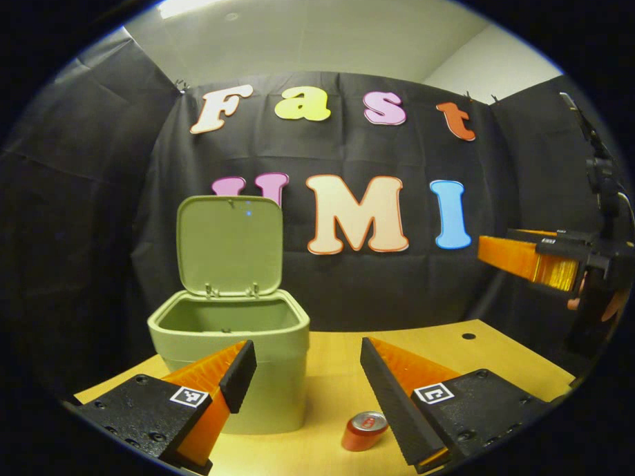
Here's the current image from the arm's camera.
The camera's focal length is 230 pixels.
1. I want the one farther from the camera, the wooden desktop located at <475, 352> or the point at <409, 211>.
point at <409, 211>
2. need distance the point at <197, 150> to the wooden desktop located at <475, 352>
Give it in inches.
51.4
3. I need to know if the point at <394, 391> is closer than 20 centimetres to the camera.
yes
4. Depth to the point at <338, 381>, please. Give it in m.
0.431
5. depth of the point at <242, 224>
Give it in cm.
37.3
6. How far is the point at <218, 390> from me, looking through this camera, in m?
0.071
